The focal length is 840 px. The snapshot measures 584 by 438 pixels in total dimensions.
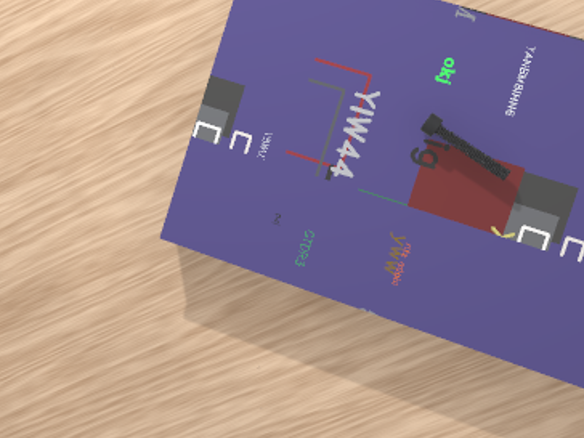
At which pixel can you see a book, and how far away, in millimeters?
[409, 204], 384 millimeters

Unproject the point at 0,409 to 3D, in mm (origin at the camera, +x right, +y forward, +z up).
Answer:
(-153, 437, -100)

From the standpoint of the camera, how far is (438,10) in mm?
376

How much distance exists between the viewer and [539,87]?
374 mm

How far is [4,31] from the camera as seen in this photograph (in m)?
0.42

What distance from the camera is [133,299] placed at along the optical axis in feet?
1.39

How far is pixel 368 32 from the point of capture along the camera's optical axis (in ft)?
1.25

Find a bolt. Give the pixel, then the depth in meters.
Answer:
[462,145], 0.373 meters

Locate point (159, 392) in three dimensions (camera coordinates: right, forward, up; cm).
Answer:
(-6.7, 42.6, -8.7)

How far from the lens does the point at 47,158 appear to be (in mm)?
423

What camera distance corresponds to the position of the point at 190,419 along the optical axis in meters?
0.42

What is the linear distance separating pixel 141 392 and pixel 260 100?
0.527 ft

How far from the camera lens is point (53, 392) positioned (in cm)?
43.3
